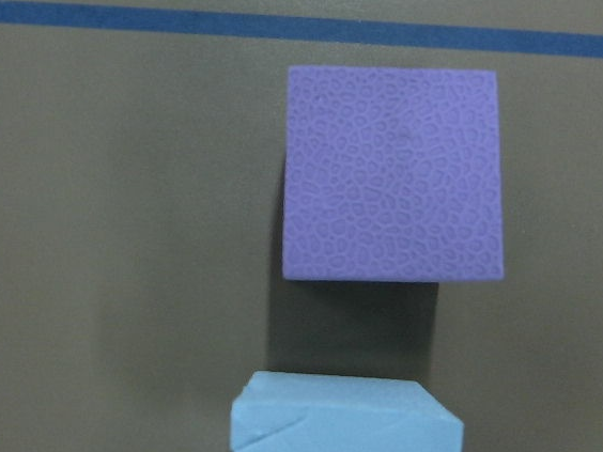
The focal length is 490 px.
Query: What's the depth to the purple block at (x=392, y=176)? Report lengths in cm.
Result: Its depth is about 13.9 centimetres.
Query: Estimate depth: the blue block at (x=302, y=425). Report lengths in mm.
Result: Depth: 129 millimetres.
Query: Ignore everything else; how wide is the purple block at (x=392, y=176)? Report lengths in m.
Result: About 0.060 metres.
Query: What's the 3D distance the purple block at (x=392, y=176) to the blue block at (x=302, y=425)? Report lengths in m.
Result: I get 0.071 metres.
